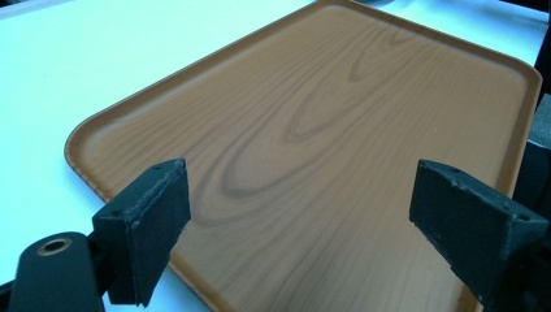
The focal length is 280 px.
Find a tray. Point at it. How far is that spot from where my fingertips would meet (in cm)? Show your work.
Where the fingertips would meet: at (299, 174), depth ≈ 11.4 cm
Tray: at (312, 130), depth ≈ 23.3 cm
Forward = object depth - fingertip depth = 23.3 - 11.4 = 11.9 cm
Right of the fingertips ≈ 2.1 cm
Down from the fingertips ≈ -2.9 cm
Distance = sqrt(forward^2 + right^2 + down^2) = sqrt(11.9^2 + 2.1^2 + (-2.9)^2) = 12.4 cm
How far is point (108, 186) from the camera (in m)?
0.188
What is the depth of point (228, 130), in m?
0.227
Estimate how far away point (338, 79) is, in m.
0.280
